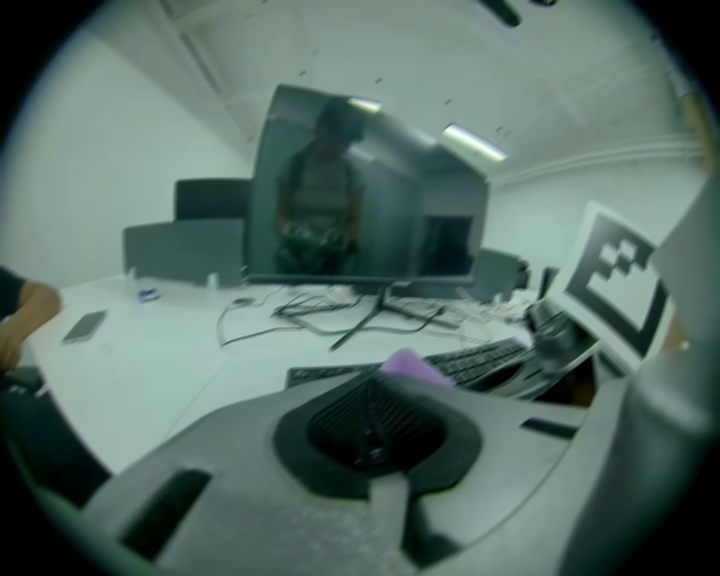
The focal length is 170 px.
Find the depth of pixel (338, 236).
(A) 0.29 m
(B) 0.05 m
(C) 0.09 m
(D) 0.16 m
A

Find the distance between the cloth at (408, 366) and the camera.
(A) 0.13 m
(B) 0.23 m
A

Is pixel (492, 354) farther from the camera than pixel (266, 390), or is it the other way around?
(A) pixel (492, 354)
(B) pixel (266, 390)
A

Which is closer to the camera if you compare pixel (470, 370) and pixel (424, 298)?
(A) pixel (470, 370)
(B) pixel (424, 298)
A

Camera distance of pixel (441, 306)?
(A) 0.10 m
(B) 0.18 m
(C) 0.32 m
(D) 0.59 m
D

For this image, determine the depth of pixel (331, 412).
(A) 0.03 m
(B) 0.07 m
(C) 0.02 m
B

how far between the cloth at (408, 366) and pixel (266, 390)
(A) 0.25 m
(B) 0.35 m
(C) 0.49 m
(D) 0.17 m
D

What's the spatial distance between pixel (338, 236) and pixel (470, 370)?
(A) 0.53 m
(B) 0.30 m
B

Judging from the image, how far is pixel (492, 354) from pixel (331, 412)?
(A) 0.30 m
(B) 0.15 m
A

